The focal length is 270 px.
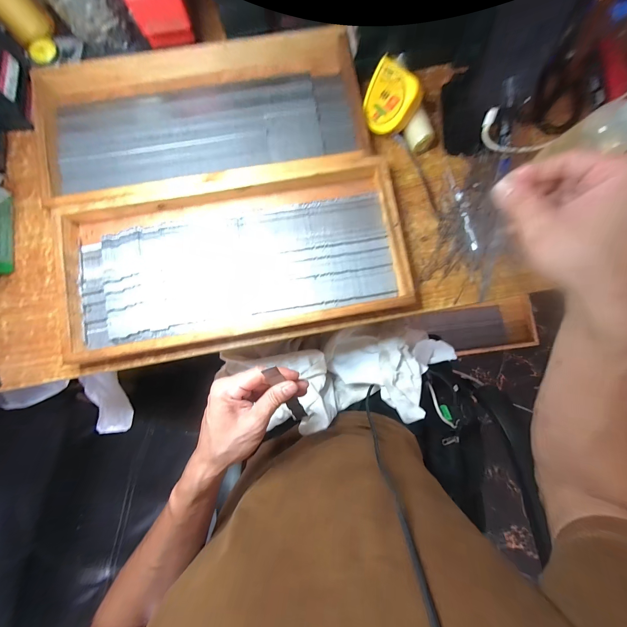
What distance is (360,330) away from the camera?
0.509 m

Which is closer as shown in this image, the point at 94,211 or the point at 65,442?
the point at 94,211

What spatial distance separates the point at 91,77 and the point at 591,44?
0.715 m

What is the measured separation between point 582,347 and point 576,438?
93 millimetres

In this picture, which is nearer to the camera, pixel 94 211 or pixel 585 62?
pixel 94 211

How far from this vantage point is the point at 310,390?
18.52 inches

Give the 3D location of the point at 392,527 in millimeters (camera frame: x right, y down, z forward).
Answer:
(69, 189, 238)

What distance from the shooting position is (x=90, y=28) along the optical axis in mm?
344

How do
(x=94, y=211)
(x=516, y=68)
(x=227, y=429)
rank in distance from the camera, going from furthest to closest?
1. (x=516, y=68)
2. (x=94, y=211)
3. (x=227, y=429)

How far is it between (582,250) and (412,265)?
0.192 m

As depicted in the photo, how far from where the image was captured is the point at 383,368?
448mm

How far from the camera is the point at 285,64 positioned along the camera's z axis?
1.280ft

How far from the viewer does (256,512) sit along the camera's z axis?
0.273 meters

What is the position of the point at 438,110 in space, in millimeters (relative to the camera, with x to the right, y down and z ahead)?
(180, -292, 388)

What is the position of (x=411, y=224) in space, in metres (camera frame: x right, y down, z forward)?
(0.136, -0.124, 0.374)

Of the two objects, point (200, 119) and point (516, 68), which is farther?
point (516, 68)

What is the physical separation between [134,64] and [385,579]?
2.113 feet

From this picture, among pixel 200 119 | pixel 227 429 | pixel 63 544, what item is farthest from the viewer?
pixel 63 544

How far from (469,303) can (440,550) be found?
0.272m

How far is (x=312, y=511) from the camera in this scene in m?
0.264

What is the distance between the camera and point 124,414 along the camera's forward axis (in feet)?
2.103

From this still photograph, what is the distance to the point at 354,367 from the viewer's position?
0.487 metres

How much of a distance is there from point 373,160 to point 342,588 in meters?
0.430
